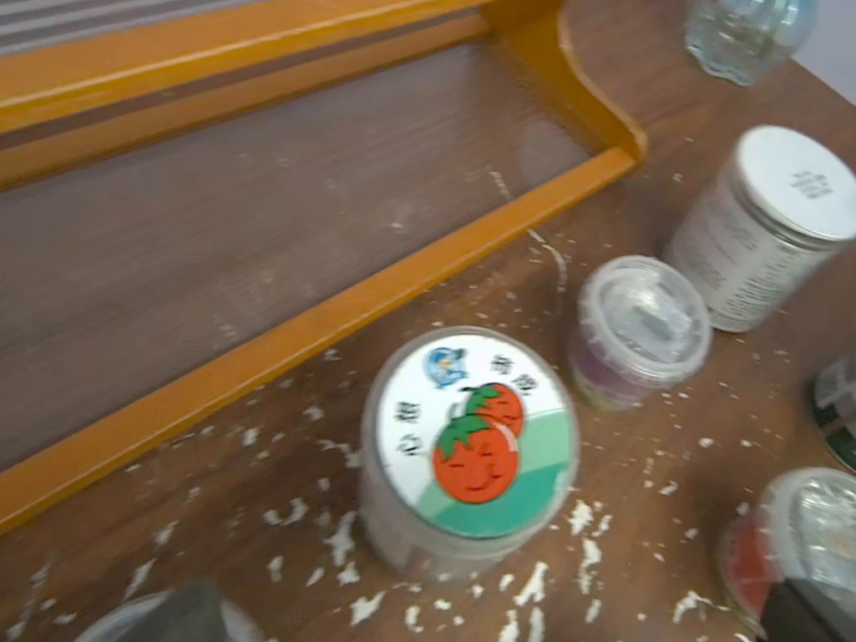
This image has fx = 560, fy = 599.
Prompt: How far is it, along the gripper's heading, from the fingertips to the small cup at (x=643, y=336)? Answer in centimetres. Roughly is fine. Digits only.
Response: 19

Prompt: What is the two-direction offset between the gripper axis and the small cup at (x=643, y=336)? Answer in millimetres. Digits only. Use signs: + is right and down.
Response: 82, 64

